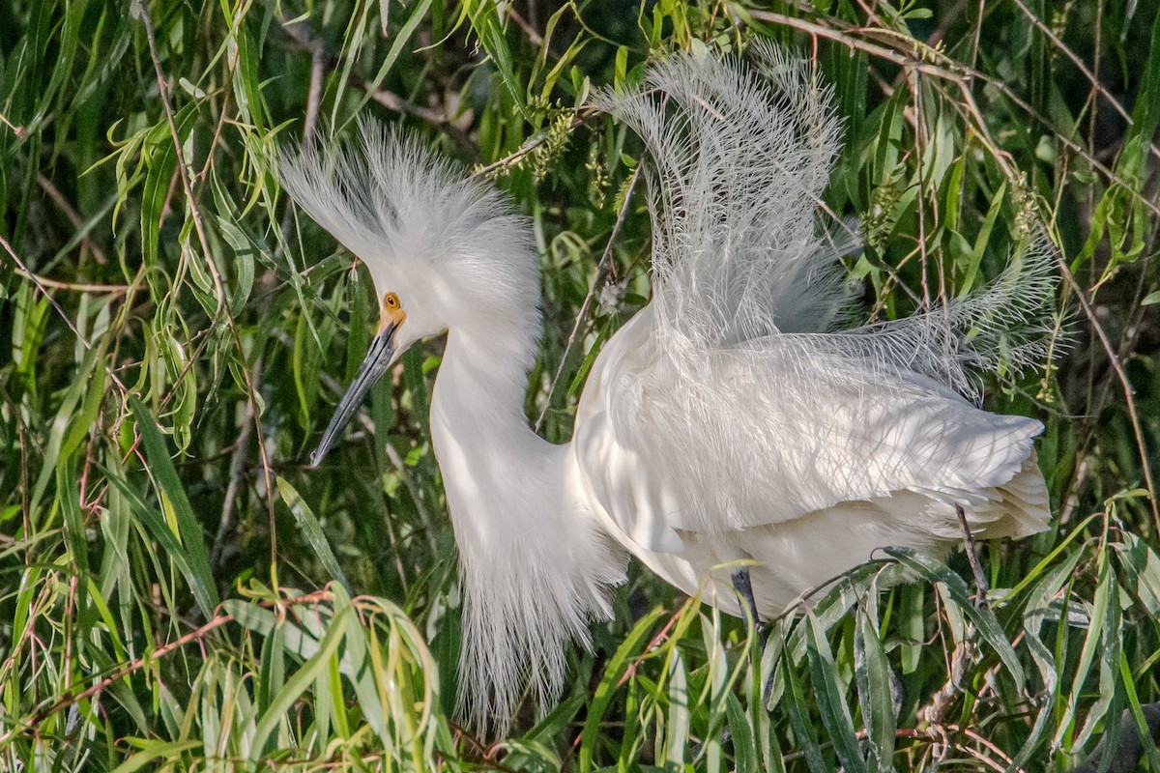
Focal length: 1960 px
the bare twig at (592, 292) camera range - 41 in
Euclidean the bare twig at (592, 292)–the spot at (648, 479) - 4 in
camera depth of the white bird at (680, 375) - 41 in
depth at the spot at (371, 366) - 44 in
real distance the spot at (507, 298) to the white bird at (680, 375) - 4 in
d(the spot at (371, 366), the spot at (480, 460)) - 3 in
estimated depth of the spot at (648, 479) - 41 in
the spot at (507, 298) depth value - 42 in
